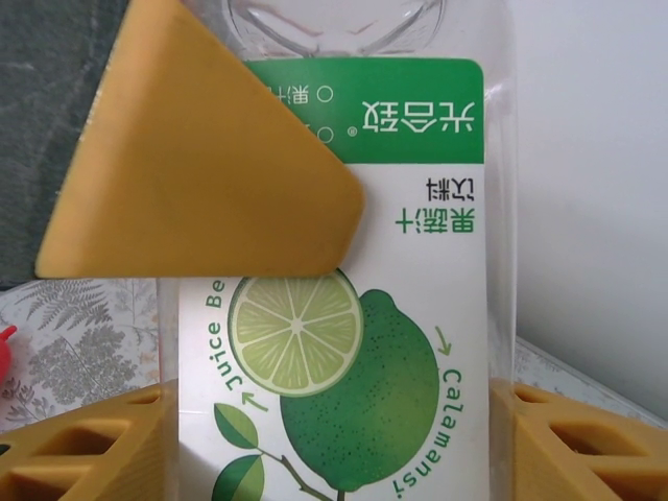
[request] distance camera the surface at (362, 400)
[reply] ~2.6 inches
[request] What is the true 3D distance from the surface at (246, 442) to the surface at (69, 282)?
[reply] ~26.3 inches
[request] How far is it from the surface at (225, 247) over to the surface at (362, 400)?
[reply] ~1.3 inches
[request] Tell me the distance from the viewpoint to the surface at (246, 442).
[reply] ~2.6 inches
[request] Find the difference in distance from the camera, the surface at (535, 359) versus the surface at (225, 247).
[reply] ~18.9 inches
